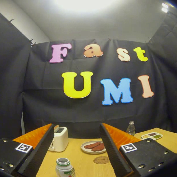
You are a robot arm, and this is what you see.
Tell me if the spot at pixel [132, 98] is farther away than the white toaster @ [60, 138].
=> yes
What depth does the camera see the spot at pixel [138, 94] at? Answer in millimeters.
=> 888 millimeters
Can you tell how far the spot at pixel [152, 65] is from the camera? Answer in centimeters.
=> 97.4 centimeters
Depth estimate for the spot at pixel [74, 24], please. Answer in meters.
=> 1.505 meters
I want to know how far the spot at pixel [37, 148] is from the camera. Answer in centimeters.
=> 6.8 centimeters
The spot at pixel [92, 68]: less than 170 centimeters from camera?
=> yes
